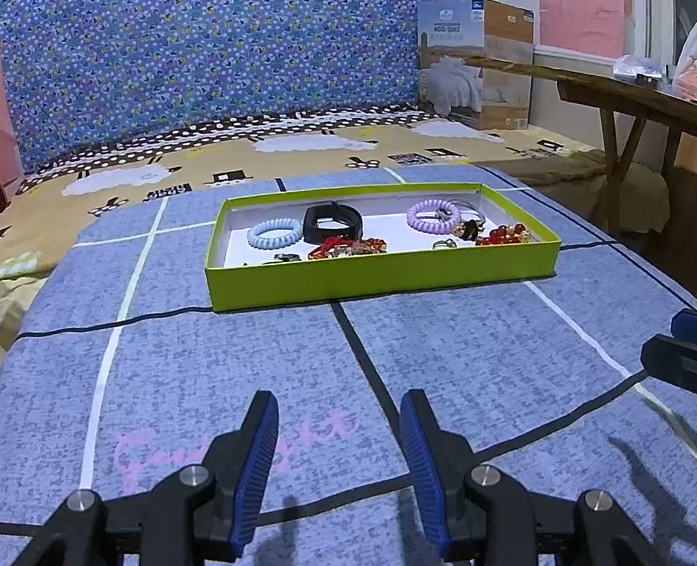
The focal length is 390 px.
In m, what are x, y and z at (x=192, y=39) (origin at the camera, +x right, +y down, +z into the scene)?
(-0.557, -0.898, 1.141)

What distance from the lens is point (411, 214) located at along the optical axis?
0.381 m

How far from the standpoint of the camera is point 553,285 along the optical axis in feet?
0.952

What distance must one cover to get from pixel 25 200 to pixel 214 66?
819mm

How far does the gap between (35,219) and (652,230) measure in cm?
168.3

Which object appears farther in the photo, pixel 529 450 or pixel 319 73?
pixel 319 73

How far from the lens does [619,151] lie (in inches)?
34.12

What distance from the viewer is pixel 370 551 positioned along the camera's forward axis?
4.85 inches

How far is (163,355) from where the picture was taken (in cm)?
22.4

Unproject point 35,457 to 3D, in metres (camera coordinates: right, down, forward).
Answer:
(-0.166, 0.091, 0.142)

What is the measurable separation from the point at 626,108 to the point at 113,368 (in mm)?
952

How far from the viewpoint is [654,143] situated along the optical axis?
3.138 ft

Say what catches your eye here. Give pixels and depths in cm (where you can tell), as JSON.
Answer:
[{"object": "blue checked blanket", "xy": [470, 359], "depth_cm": 22.2}, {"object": "lilac coil ring", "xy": [432, 216]}, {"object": "pale blue coil ring", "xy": [273, 234]}, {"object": "black band", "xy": [334, 223]}, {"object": "shallow lime-green tray", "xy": [381, 276], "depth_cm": 27.1}]

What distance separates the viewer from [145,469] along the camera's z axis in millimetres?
151

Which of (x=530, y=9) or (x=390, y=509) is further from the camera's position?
(x=530, y=9)

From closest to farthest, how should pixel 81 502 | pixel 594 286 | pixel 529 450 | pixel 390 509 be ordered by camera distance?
1. pixel 81 502
2. pixel 390 509
3. pixel 529 450
4. pixel 594 286

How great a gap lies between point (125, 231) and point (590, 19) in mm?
1618

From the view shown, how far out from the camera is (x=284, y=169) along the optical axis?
32.34 inches
